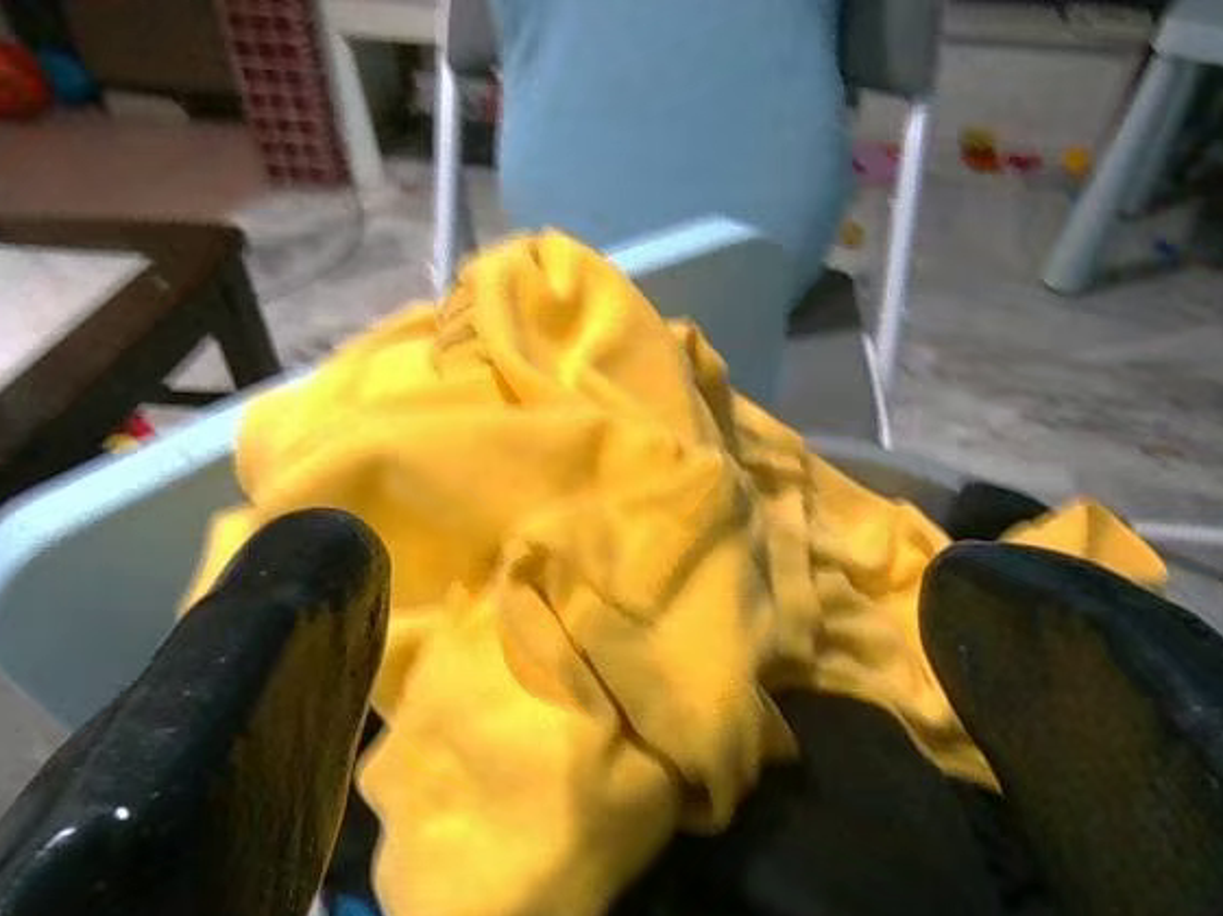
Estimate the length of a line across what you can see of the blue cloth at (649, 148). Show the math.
Real size ≈ 30.0 cm
Endpoints: (500, 148), (849, 148)
Size in the image = 849 - 500 = 349 px
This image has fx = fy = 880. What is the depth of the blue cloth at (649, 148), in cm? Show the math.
Distance = focal length × real size / size in the image = 880 × 30.0 / 349 = 75.6 cm
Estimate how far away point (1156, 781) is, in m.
0.067
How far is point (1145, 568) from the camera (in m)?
0.324
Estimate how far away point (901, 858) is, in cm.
19.4
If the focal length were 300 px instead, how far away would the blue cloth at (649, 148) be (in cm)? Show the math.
Distance = focal length × real size / size in the image = 300 × 30.0 / 349 = 25.8 cm
